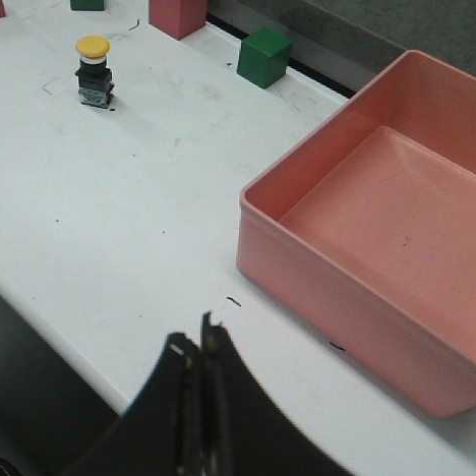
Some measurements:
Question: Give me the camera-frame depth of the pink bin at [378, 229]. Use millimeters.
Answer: 522

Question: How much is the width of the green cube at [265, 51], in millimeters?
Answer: 64

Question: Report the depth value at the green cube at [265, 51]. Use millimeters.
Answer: 625

